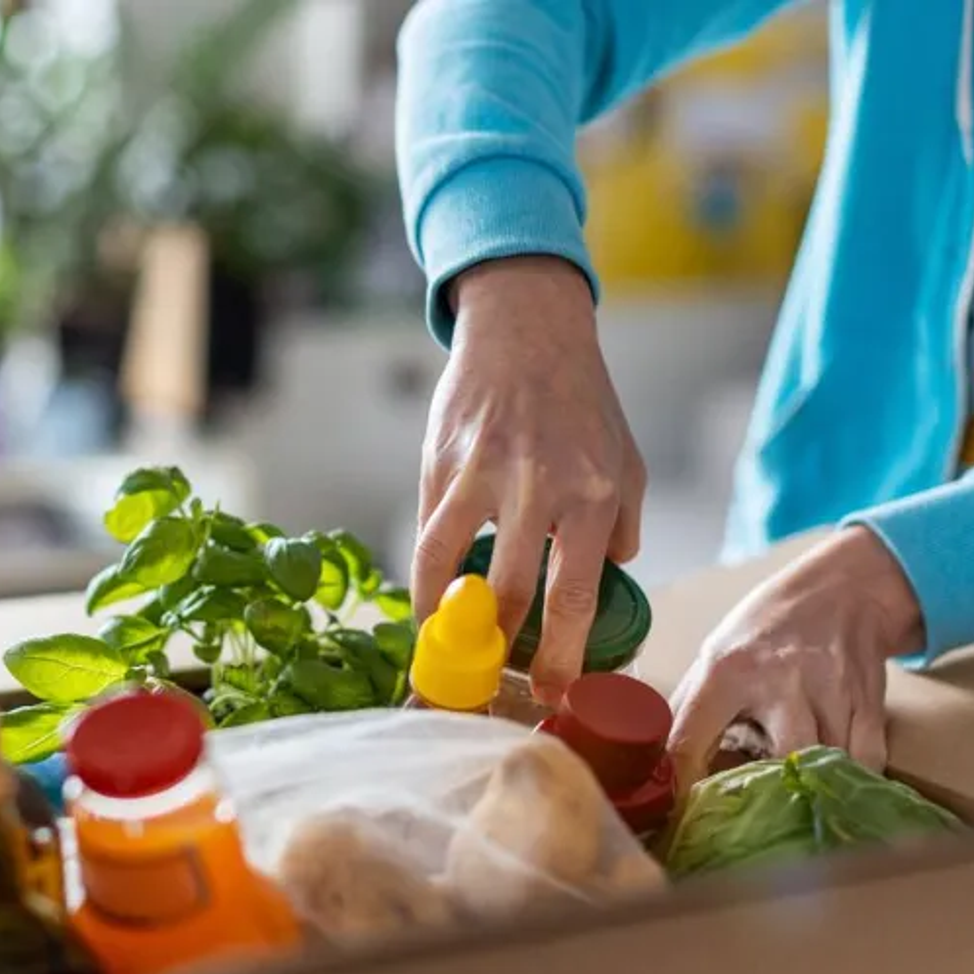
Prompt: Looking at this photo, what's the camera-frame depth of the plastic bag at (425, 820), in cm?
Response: ~118.5 centimetres

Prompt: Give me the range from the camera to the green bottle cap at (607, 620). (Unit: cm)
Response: ~139.4 centimetres

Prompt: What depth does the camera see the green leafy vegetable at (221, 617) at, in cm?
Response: ~136.2 centimetres

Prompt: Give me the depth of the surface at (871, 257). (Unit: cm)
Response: ~181.3 centimetres

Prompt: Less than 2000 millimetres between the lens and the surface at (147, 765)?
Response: yes

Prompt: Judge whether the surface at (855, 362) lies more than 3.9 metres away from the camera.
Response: no

